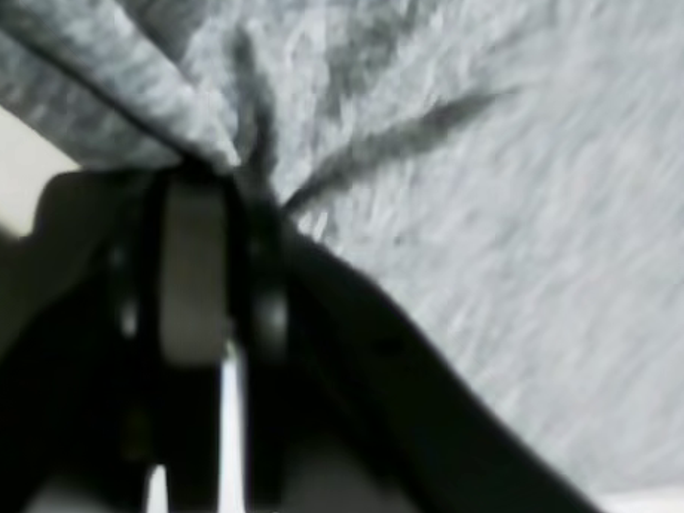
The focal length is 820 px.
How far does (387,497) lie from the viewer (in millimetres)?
69

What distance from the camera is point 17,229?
0.109 meters

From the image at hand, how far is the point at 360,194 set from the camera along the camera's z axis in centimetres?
15.9

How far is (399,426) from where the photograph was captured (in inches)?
2.84

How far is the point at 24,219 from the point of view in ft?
0.358

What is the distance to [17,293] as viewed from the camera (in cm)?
11.3

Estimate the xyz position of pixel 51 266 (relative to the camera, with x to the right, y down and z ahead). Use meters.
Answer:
(-0.042, 0.002, 0.113)

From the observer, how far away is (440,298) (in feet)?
0.599

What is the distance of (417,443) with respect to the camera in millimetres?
70

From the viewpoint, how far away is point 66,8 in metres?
0.096
